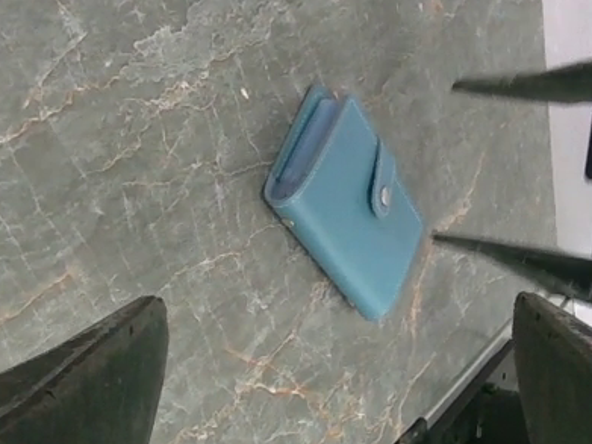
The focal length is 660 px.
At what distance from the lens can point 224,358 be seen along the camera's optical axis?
28.5 cm

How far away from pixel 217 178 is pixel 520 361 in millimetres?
172

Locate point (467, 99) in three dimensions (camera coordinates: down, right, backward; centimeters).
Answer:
(-9.3, 13.0, -48.9)

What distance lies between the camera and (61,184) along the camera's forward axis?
223 mm

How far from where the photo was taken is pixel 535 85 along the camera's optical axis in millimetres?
283

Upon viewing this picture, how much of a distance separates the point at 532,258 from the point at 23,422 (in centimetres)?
24.3

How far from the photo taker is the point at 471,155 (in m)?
0.50

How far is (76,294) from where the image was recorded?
0.23m

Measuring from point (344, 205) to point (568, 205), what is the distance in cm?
47.3

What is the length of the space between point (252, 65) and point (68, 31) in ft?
0.30

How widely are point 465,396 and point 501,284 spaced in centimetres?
11.8

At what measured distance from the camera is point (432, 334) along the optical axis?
44.8 cm

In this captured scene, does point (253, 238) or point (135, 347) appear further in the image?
point (253, 238)

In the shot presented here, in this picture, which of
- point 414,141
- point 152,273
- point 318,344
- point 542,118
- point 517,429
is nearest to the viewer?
point 152,273

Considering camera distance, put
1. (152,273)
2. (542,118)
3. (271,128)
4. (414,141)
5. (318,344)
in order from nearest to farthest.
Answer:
(152,273), (271,128), (318,344), (414,141), (542,118)

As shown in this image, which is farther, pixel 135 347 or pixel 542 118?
pixel 542 118

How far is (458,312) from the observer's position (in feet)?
1.58

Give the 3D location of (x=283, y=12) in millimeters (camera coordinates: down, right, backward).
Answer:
(-100, -5, -315)

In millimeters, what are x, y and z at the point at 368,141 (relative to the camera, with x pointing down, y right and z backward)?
(-41, 38, -338)

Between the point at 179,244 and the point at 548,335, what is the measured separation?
0.17 m

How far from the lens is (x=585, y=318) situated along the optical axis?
2.442 ft

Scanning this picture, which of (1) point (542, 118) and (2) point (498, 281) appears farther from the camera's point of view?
(1) point (542, 118)

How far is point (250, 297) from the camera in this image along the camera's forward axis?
0.30 metres
